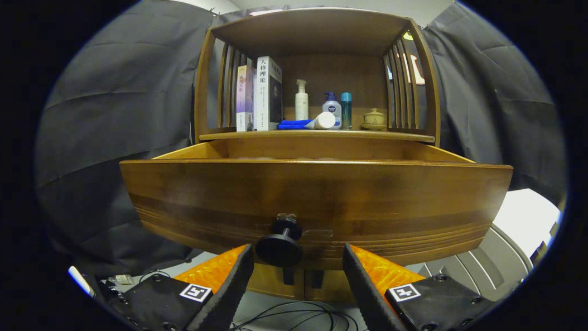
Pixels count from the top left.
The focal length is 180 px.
[request] I'd like the distance from the camera to the surface at [336, 195]. Answer in cm. Reply in plain English.
[reply] From the viewpoint of this photo, the surface at [336, 195] is 14.0 centimeters away.
[request] Depth order question: does the surface at [202, 142] come after the small pot at [374, 119] going away from the camera? Answer yes or no.
[reply] no
[request] Which is the more distant of the surface at [324, 209] and the surface at [197, 282]? Reply in plain English.
[reply] Comparing how far the surface at [324, 209] and the surface at [197, 282] are from the camera, the farther is the surface at [324, 209].
